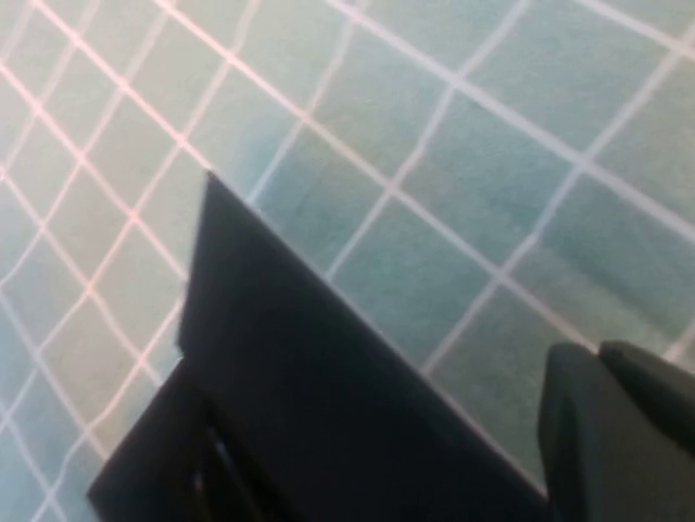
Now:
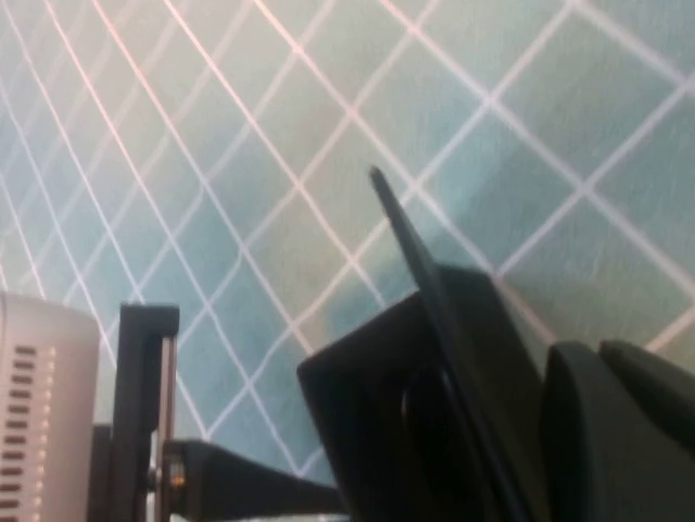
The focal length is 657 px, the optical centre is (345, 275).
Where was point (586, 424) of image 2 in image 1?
on the gripper
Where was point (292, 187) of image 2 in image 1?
[83, 291]
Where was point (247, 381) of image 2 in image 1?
[48, 493]
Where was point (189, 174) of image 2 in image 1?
out of view
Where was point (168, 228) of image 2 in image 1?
out of view
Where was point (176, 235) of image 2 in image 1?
out of view
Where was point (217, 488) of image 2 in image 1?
out of view
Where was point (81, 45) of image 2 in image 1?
out of view
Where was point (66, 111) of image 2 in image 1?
out of view
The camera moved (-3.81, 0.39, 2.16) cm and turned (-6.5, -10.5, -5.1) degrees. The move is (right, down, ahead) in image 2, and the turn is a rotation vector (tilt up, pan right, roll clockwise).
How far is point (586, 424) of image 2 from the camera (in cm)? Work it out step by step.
In image 1: it moves with the camera, so can't triangulate
Estimated depth: about 9.0 cm
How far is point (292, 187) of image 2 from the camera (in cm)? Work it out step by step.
In image 1: (83, 291)
Lens distortion: small
With the camera's turn undone = (83, 291) rotated by (6.5, 10.5, 5.1) degrees = (216, 200)
Disparity in x = 216 - 292 = -76 px
Pixels from centre = 216 - 345 = -129 px
Depth = (focal length * move right - pixels from centre * move ahead) / disparity = (657 * (-3.81) - (-129) * 2.16) / (-76) = (-2503.17 - (-278.64)) / (-76) = -2224.53 / (-76) = 29.3 cm
